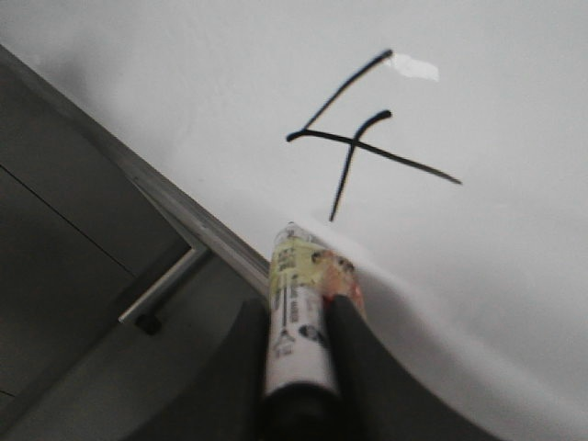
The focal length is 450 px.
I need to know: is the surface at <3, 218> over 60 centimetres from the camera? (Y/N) Y
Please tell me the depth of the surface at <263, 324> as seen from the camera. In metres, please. 0.099 metres or so.
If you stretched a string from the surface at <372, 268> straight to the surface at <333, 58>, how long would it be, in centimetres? Roughly 9.1 centimetres.
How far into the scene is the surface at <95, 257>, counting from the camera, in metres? I'd estimate 1.176 metres.
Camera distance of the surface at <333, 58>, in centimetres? Its depth is about 19.1 centimetres.
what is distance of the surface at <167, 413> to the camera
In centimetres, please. 6.8 centimetres.
